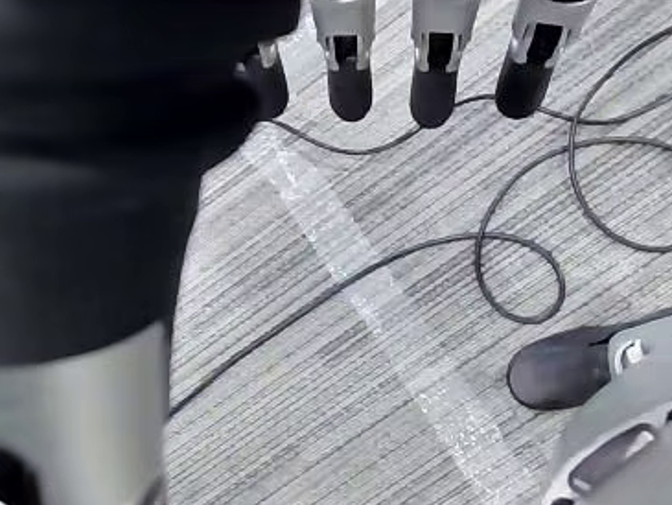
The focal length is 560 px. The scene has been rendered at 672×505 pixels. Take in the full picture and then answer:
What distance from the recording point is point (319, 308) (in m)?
0.632

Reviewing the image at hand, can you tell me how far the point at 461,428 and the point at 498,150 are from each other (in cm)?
29.2

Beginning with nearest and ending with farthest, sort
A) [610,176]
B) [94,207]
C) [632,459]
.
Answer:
[94,207], [632,459], [610,176]

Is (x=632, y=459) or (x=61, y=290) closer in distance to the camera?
(x=61, y=290)

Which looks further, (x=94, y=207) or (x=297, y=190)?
(x=297, y=190)

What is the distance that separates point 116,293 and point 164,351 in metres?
0.014

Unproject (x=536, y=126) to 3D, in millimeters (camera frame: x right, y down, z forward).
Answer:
(213, -135, 589)

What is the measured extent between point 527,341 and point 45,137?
573 mm

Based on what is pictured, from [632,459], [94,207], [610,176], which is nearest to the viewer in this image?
[94,207]

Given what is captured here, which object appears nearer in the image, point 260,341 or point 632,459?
point 632,459

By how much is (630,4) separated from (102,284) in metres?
0.673

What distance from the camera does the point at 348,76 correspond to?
0.174m

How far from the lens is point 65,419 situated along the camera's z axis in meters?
0.067

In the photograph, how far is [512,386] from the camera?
55.8 cm

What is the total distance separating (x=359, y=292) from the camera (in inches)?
24.47

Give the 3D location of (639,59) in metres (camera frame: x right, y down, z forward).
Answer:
(0.315, -0.200, 0.570)

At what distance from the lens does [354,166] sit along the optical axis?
63.8 cm

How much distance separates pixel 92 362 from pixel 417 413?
56.2cm

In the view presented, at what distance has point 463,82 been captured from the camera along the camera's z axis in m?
0.614

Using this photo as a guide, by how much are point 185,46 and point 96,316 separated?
32 millimetres

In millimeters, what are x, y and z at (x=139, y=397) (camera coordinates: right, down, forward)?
(-25, 18, 72)

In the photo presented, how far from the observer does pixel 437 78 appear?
0.176m

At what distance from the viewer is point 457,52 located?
168 mm
